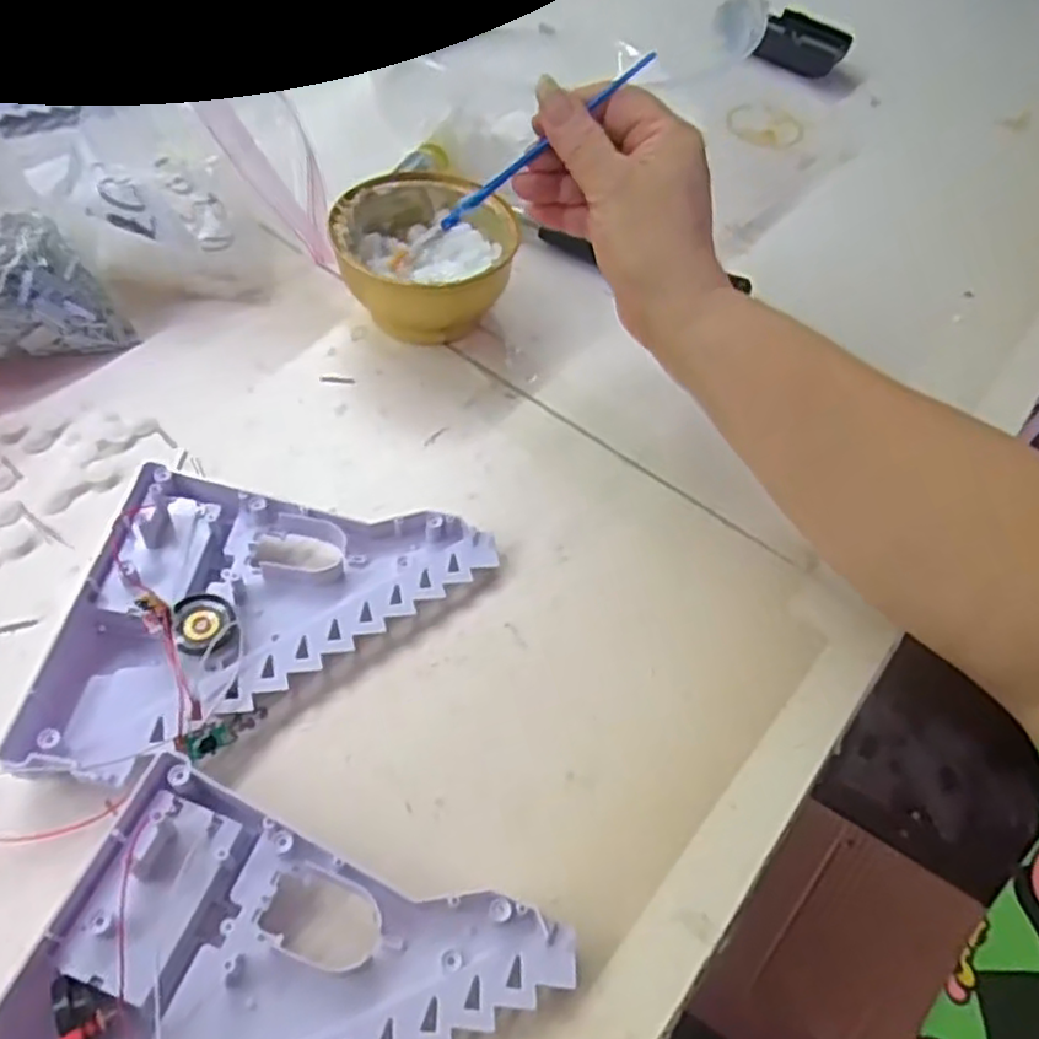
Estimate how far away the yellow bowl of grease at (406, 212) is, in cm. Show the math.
Edge pixels: (330, 241), (521, 241)
True size across the view ≈ 10.8 cm
Size in the image = 521 − 330 = 191 px
Focal length ≈ 830 px
Distance from the camera = focal length × true size / size in the image = 830 × 10.8 / 191 = 46.9 cm
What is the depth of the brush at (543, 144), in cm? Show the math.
Edge pixels: (439, 228), (655, 52)
True size across the view ≈ 12.8 cm
Size in the image = √((655 − 439)² + (228 − 52)²) = 279 px
Distance from the camera = focal length × true size / size in the image = 830 × 12.8 / 279 = 38.1 cm
